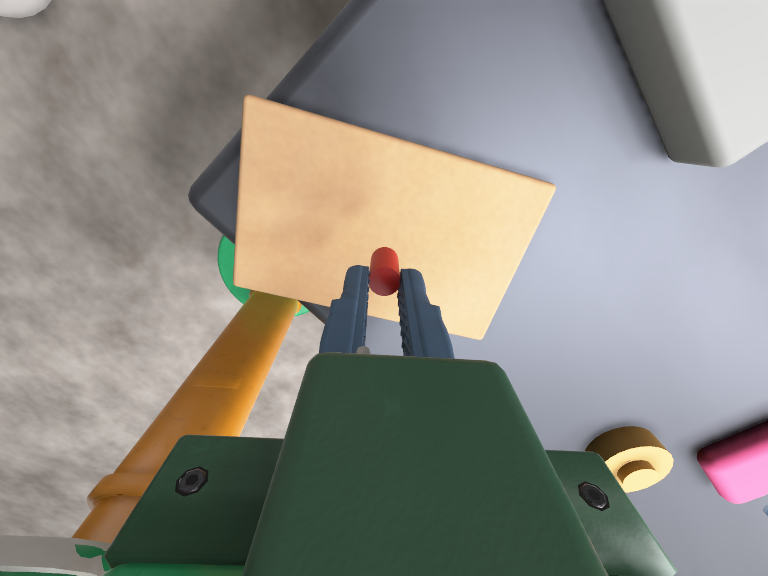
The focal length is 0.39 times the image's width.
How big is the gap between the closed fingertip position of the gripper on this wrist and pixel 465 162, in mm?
111

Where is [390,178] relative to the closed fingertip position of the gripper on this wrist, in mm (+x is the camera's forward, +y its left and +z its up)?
(54, -5, 73)

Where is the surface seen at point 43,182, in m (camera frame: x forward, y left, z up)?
(1.044, 1.112, 0.345)

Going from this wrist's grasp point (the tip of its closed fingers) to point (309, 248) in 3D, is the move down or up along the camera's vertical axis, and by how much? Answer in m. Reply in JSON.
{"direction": "up", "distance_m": 0.027}

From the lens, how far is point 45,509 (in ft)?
6.131

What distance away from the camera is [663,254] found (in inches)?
10.32

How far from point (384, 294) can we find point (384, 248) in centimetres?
3.1

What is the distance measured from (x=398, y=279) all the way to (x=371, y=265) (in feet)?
0.059

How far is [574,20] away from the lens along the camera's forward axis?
193mm

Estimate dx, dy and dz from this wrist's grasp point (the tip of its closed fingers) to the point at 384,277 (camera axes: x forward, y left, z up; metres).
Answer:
(-0.010, 0.000, 0.002)

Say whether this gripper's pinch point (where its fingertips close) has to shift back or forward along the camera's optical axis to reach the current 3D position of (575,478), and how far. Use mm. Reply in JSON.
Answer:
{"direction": "back", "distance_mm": 111}

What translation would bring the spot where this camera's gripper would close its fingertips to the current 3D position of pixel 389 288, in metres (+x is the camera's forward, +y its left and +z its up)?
(-0.008, -0.003, -0.004)

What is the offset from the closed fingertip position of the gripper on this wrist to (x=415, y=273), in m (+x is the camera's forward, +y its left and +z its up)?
(-0.010, -0.016, 0.004)

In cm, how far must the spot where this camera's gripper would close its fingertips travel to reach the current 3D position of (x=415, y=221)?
8.5

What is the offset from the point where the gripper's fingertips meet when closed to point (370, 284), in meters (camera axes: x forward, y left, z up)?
(-0.009, 0.007, -0.002)

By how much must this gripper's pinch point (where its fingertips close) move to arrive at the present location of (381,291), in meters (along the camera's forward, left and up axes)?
(-0.007, 0.001, -0.005)

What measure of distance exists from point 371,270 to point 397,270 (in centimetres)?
1.3

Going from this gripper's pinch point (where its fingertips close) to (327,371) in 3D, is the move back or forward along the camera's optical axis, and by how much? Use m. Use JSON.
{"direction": "back", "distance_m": 0.123}

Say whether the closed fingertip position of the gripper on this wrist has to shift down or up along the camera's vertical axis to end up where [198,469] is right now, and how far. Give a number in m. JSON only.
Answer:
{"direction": "down", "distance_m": 0.034}

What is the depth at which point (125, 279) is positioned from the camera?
120.4 centimetres
